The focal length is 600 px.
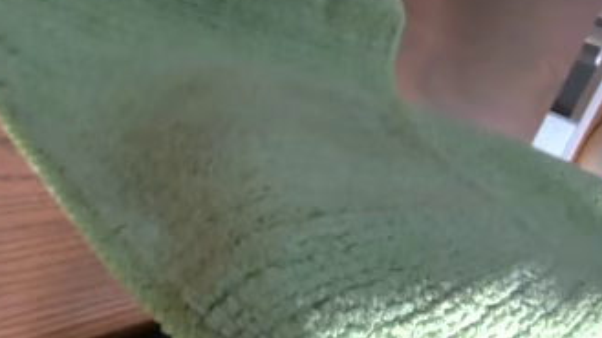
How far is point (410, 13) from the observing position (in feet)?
1.440

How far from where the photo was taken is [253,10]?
0.269 meters

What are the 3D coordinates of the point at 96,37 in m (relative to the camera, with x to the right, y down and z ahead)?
(-0.065, -0.041, 0.187)

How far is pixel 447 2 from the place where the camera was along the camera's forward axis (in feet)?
1.560

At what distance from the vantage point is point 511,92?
0.714 metres

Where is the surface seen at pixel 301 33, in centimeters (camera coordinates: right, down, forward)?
(0.0, -6.5, 29.2)

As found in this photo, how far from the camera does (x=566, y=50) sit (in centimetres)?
81.1

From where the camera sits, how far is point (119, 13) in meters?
0.204

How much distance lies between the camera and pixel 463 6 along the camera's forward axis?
50.1cm

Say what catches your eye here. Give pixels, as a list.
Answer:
- cloth [308,232]

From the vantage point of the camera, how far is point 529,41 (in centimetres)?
67.4

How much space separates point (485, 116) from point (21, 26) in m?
0.586

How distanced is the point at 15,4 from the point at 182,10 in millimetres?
72

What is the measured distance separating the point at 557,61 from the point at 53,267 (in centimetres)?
71.1
